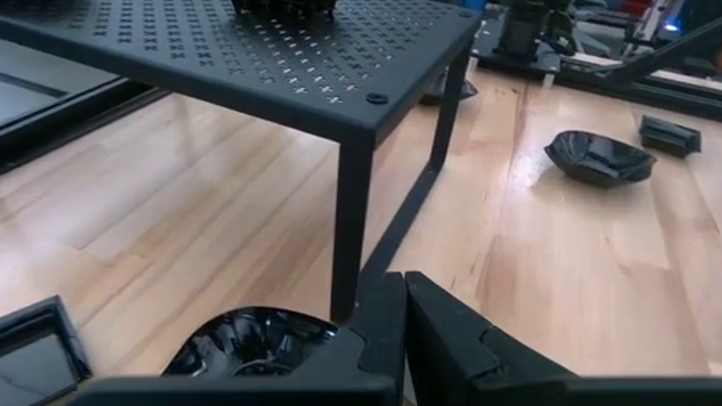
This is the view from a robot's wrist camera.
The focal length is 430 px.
### Need to know the nearer one: the spot at pixel (60,304) or the spot at pixel (366,8).
The spot at pixel (60,304) is in front.

### Give the depth of the spot at pixel (680,100) relative to the camera. (in millimeters) A rough figure will do.
570 millimeters or so.

### How far away does the spot at pixel (424,254) sit from the point where this was shot (millimeters)? A rough figure will do.
Close to 313 millimeters.

### Check whether the distance from the camera to the spot at pixel (301,167) is below 500 millimeters.
yes

### Give the 3D distance separating the spot at pixel (301,167) and the spot at pixel (252,95). (in millimeters) A rough figure will do.
Just about 209 millimeters.

### Using depth, how far is the spot at pixel (366,8) from the spot at pixel (79,11) (millimeters)? A rough figure will do.
Close to 172 millimeters.

### Is the spot at pixel (79,11) farther from the camera than the spot at pixel (252,95), or is it the other way around?
The spot at pixel (79,11) is deeper.

